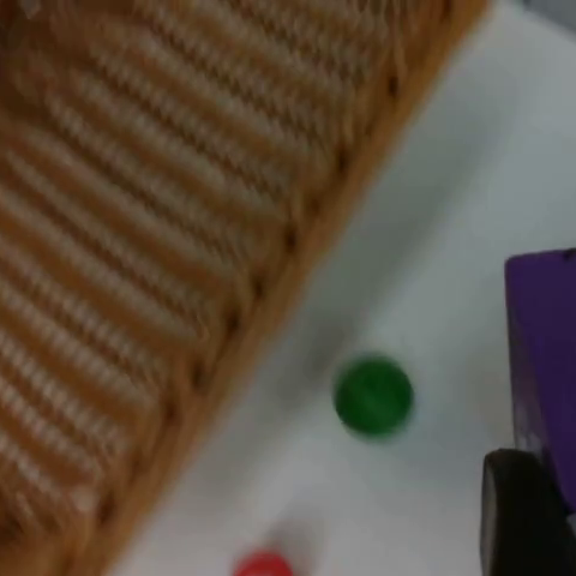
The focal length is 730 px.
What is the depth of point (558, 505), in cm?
9.4
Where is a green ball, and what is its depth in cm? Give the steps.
Position in the image: (372, 393)
Edge pixels: (364, 434), (383, 357)
Span in the image = √((383 − 364)² + (434 − 357)²) = 79 px
Physical span ≈ 4.3 cm
Distance = focal length × physical span / span in the image = 730 × 4.3 / 79 = 39.7 cm
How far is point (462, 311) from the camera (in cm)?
44.8
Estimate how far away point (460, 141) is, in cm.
49.8
